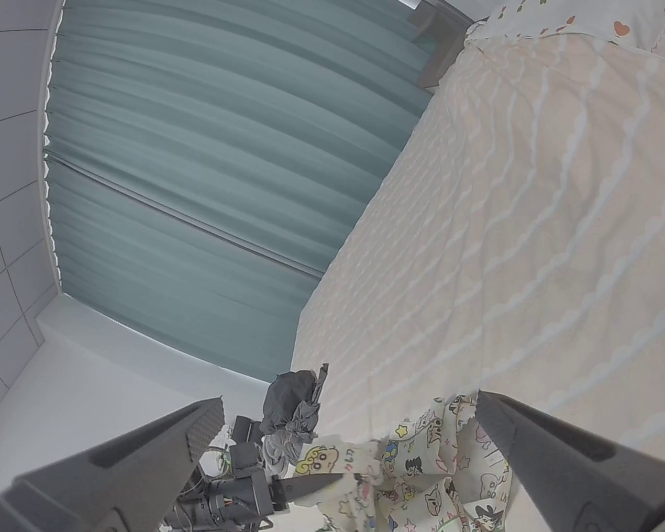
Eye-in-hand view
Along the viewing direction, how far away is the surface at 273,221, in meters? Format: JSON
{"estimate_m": 1.773}
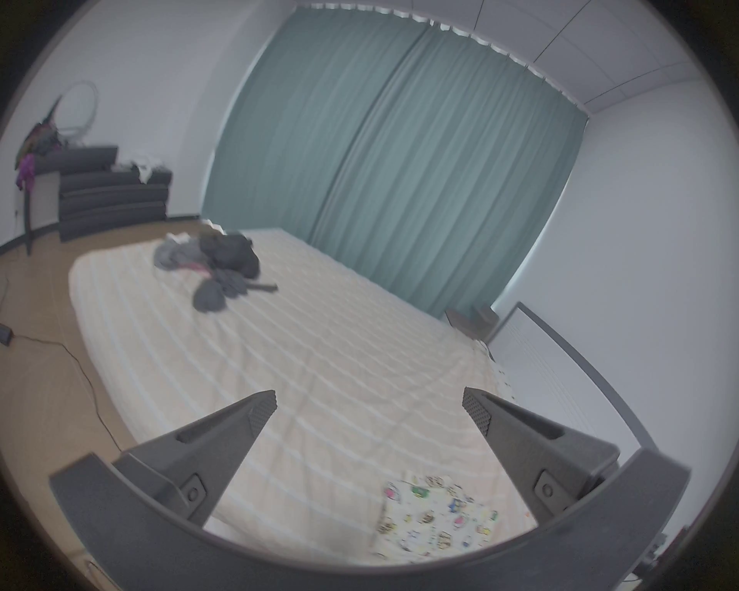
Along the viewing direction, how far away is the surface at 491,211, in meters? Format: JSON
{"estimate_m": 1.421}
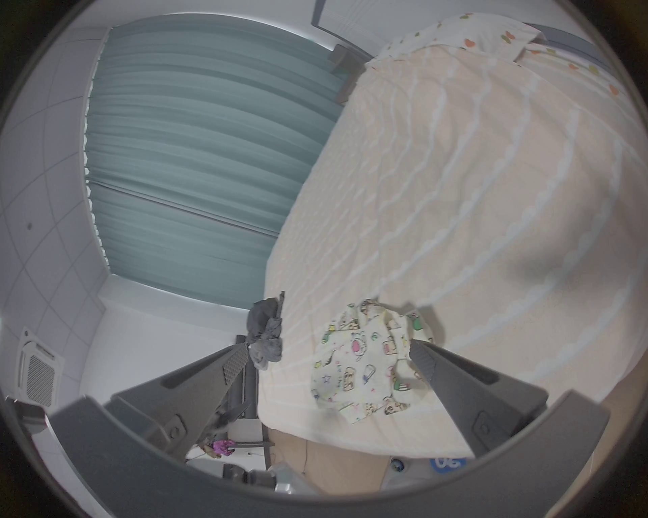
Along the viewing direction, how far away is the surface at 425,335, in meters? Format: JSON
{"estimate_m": 0.203}
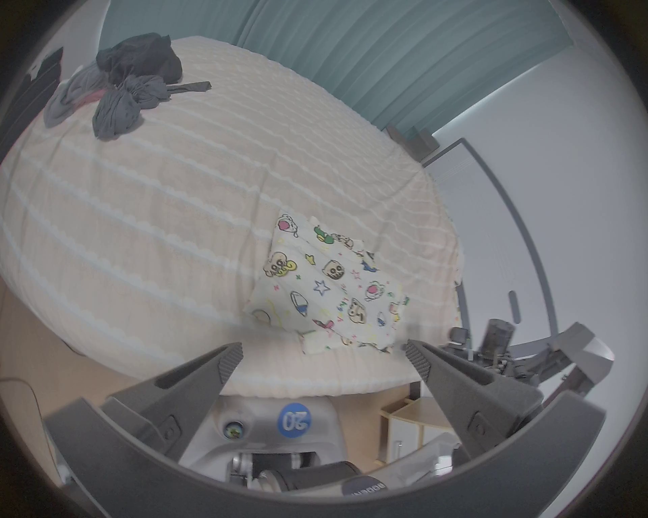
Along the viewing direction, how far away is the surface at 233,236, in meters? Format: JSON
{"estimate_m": 0.269}
